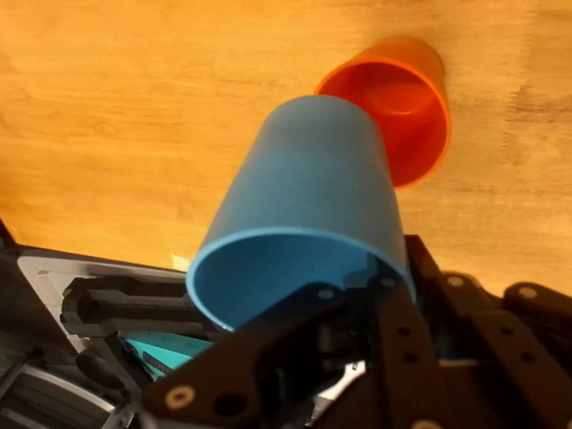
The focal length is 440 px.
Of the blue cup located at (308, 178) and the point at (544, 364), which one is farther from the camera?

blue cup located at (308, 178)

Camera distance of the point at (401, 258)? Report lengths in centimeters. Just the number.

13.0

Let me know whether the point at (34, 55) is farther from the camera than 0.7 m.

nope

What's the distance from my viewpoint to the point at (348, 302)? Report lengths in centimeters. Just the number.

12.2

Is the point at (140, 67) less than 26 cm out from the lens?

nope

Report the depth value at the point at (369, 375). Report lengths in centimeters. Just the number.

9.1

